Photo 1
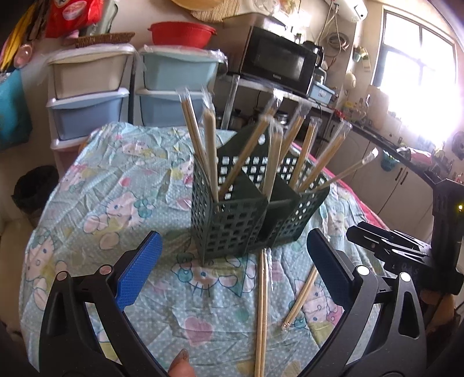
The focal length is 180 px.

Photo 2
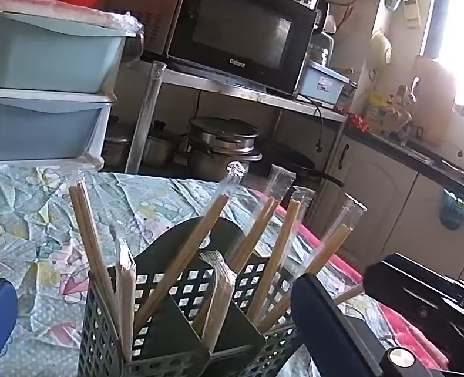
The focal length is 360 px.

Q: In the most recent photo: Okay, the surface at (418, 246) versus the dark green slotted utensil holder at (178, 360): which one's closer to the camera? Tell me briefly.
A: The dark green slotted utensil holder at (178, 360).
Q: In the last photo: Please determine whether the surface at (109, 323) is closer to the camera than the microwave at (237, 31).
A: yes
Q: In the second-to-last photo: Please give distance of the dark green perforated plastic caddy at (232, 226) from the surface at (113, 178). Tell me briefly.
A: About 0.267 m.
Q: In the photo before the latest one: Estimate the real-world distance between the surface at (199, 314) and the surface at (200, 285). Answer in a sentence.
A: That's roughly 0.039 m.
